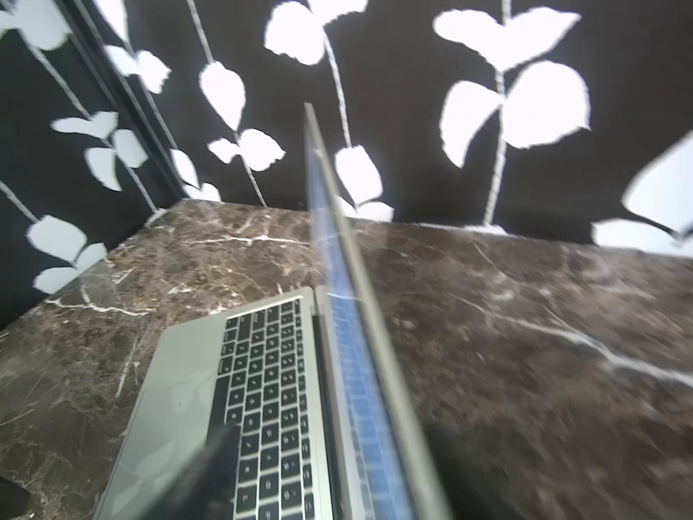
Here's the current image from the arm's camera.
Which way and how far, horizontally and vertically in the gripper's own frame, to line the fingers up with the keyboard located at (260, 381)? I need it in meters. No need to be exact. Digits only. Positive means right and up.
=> -0.07, -0.15
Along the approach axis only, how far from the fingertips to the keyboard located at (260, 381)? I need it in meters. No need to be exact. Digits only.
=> 0.16
